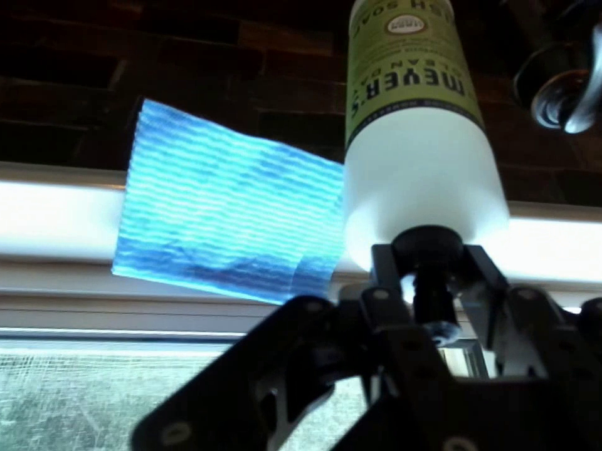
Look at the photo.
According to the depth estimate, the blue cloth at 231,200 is thirty-one centimetres from the camera.
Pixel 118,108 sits thirty-nine centimetres from the camera.
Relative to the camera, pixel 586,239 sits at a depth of thirty-five centimetres.
